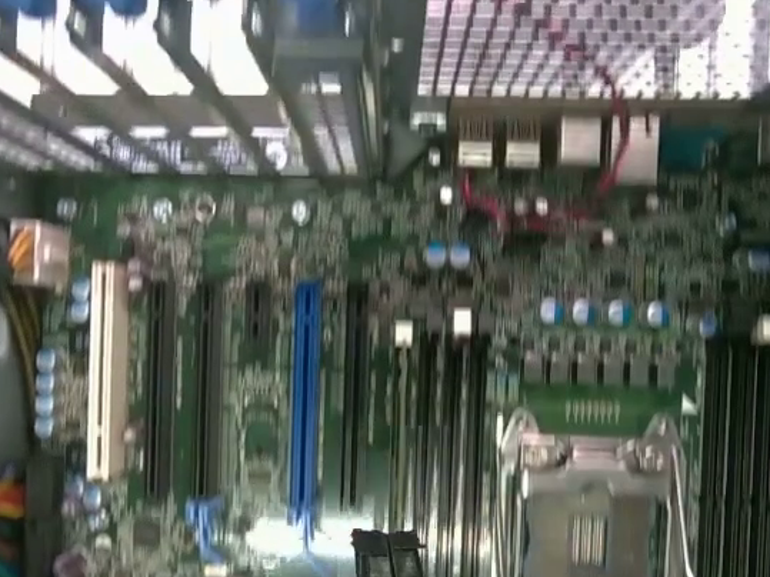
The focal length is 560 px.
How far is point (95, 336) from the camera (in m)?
0.224
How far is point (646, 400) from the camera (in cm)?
22.5
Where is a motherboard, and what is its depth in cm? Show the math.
Position in the image: (456, 356)
Opposite edges: (36, 415), (702, 398)
Apparent size = √((702 − 36)² + (415 − 398)²) = 666 px
Physical size ≈ 27.4 cm
Depth = focal length × physical size ÷ apparent size = 560 × 27.4 ÷ 666 = 23.0 cm
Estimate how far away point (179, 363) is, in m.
0.235
